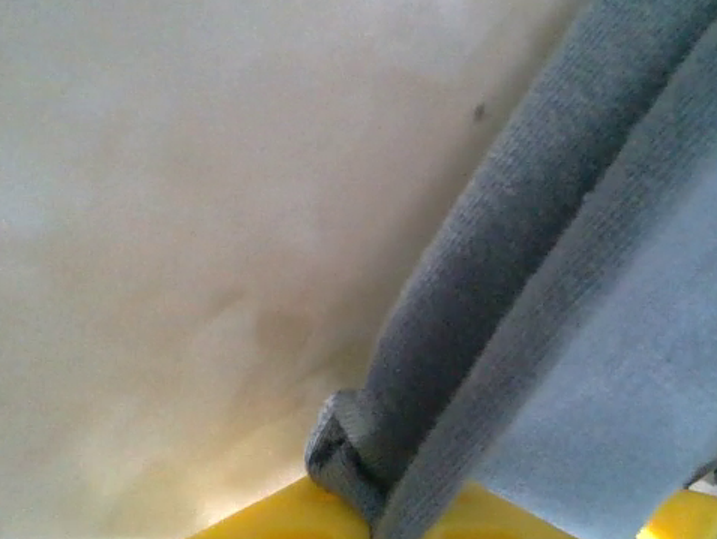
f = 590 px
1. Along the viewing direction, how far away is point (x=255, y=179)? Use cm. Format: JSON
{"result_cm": 6.3}
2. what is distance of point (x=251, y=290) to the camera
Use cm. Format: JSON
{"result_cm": 7.1}
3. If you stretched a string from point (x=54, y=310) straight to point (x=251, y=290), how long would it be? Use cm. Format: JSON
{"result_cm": 2.1}
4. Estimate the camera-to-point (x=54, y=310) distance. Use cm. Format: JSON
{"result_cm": 5.8}
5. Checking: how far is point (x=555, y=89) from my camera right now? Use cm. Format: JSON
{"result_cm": 7.8}
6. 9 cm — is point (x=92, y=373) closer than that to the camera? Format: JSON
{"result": true}
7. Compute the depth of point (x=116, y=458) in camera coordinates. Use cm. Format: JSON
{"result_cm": 7.4}
